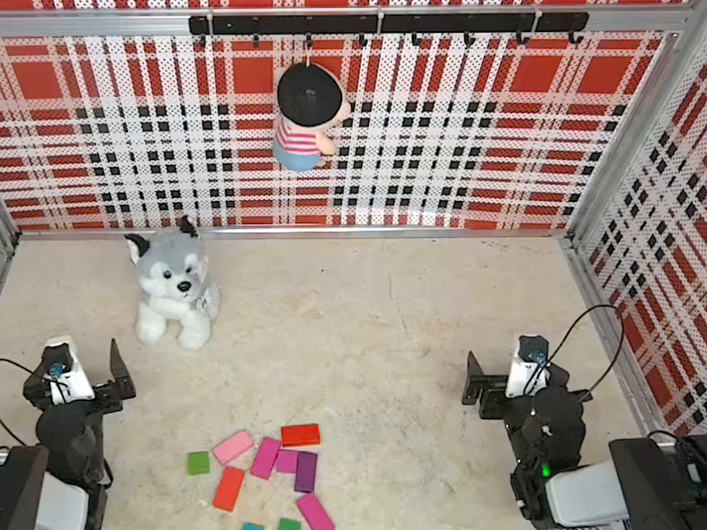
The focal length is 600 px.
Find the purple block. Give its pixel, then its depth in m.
(305, 476), 0.913 m
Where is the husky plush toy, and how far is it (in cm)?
(180, 294), 94.6 cm
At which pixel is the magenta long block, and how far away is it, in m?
(266, 454), 0.937 m
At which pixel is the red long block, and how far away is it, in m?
(231, 481), 0.899 m
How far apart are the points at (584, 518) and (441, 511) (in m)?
0.265
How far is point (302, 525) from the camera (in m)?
0.868
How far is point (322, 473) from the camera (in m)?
0.914
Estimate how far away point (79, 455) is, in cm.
71.2
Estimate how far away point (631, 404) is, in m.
1.012
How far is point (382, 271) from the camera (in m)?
1.182
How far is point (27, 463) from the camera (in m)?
0.520
